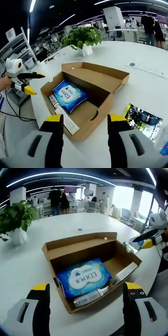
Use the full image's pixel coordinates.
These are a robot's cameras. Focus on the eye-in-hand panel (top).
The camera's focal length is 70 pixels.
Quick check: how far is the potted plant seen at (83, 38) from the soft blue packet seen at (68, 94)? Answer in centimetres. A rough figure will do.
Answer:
49 centimetres.
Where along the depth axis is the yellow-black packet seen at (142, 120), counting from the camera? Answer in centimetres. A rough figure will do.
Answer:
16 centimetres.
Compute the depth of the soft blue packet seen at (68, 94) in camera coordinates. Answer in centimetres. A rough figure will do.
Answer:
31 centimetres.
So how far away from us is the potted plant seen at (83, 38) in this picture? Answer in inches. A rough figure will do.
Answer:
21 inches.
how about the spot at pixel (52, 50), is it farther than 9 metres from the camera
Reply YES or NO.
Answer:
NO.
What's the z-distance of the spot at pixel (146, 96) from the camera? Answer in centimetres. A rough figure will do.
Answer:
21 centimetres.
